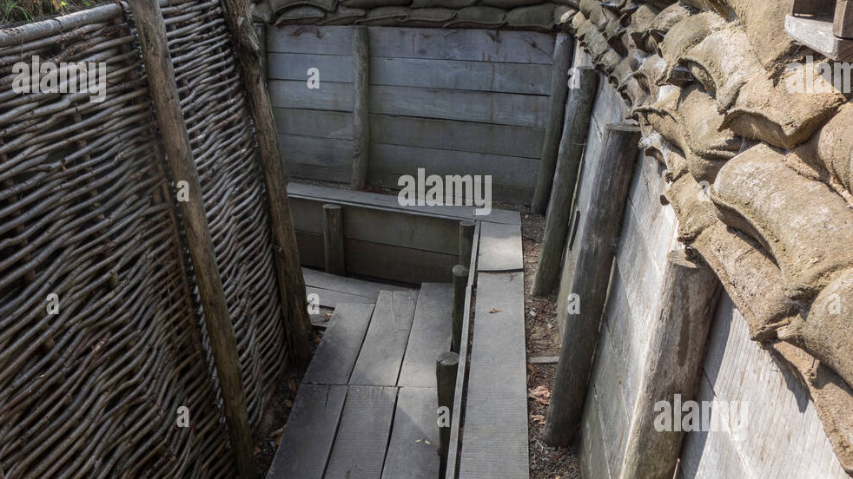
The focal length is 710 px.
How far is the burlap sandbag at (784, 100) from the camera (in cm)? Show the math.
Endpoints: (733, 104), (842, 104)
Physical span ~ 23.9 cm
Span in the image = 842 - 733 = 109 px
Distance = focal length * physical span / span in the image = 710 * 23.9 / 109 = 155.7 cm
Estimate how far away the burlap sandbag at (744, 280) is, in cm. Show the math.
Endpoints: (705, 229), (776, 335)
Physical span ~ 27.8 cm
Span in the image = sqrt((776 - 705)**2 + (335 - 229)**2) = 128 px
Distance = focal length * physical span / span in the image = 710 * 27.8 / 128 = 154.2 cm
